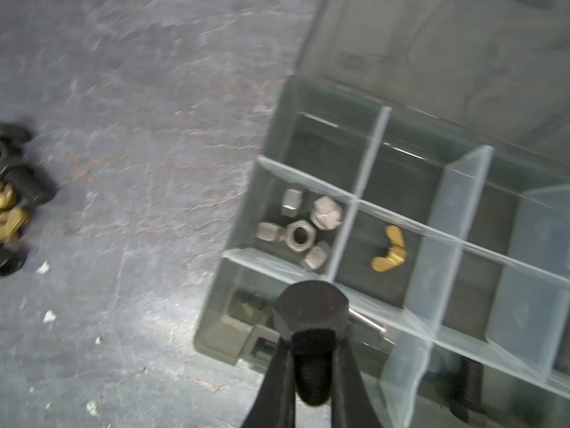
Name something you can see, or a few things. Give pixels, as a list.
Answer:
- black bolt [310, 311]

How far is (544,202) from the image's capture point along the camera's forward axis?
0.554 feet

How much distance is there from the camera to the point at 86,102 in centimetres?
25.1

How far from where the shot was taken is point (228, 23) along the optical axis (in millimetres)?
238

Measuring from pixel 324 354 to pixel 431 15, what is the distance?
0.287 m

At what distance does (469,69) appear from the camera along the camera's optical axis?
20.7cm

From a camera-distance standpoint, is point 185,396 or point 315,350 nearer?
point 315,350

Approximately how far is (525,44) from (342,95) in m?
0.197

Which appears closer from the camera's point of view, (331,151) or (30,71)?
(331,151)

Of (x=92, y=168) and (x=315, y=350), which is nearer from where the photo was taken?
(x=315, y=350)

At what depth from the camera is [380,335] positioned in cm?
20.0

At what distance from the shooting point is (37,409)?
0.239 metres

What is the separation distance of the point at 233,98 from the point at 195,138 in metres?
0.050

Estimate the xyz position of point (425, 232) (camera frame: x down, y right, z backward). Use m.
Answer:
(0.012, 0.106, -0.172)

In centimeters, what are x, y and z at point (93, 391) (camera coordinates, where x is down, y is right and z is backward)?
(14.6, -16.8, -23.4)

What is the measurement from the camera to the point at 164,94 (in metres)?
0.242

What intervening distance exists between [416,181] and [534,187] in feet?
0.298

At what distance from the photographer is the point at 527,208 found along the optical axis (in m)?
0.183
